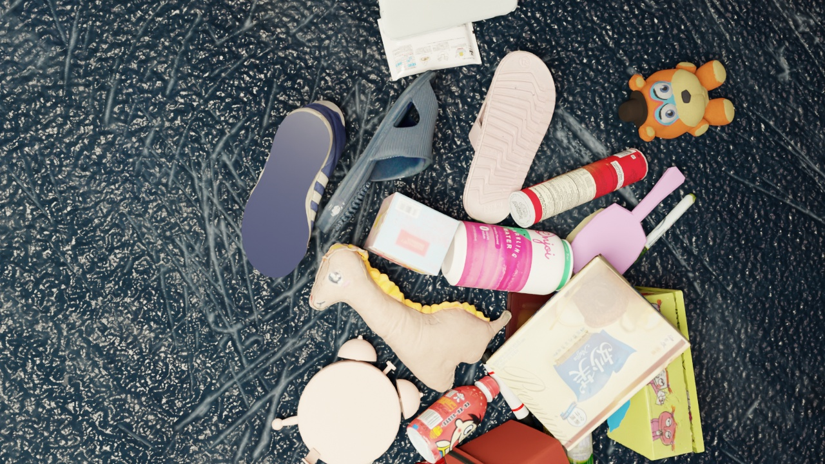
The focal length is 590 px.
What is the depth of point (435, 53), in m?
0.823
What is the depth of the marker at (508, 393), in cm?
84.2
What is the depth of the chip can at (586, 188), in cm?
84.4
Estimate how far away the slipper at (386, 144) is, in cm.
76.7
